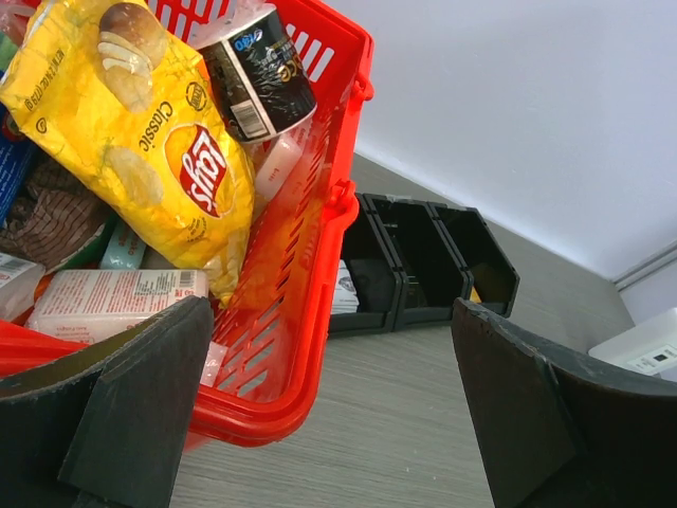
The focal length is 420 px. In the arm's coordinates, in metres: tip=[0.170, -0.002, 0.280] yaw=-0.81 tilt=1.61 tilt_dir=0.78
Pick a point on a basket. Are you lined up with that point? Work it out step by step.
Basket: pixel (273, 325)
Where the gripper would land, going straight down: (287, 355)
Gap right in the image ≈ 0.002 m
Gap up in the image ≈ 0.033 m
Image right, in the arm's axes = (cos(yaw), sin(yaw)) = (cos(-0.81), sin(-0.81)) = (0.689, -0.724)
Image up, in the arm's axes = (-sin(yaw), cos(yaw)) = (0.724, 0.689)
Move = gap right × image right + gap up × image up = 0.002 × (0.689, -0.724) + 0.033 × (0.724, 0.689) = (0.025, 0.021) m
New position = tip + move = (0.170, -0.002) + (0.025, 0.021) = (0.195, 0.019) m
Distance to move = √(0.025² + 0.021²) = 0.033 m
Lined up (within 0.02 m)? 0.033 ≥ 0.02, so no
